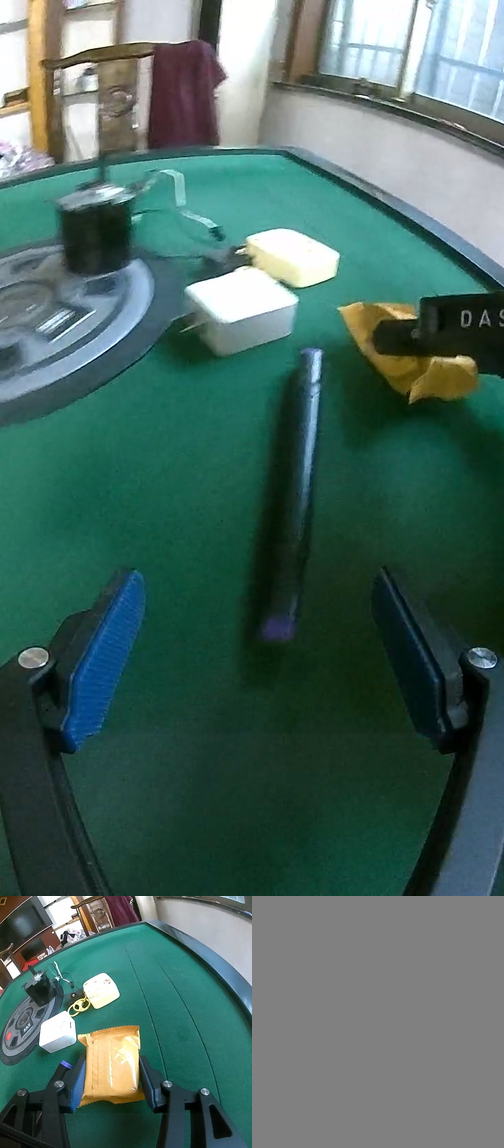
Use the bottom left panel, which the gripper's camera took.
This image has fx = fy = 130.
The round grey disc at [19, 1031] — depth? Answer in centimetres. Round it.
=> Approximately 21 cm.
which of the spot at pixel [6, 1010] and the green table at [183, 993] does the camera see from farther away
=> The spot at pixel [6, 1010], it's more distant.
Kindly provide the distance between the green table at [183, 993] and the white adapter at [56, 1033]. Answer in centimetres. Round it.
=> About 18 cm apart.
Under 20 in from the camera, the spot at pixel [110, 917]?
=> No
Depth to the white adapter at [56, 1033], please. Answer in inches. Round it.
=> Its depth is about 6 in.
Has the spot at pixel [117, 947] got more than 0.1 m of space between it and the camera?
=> Yes
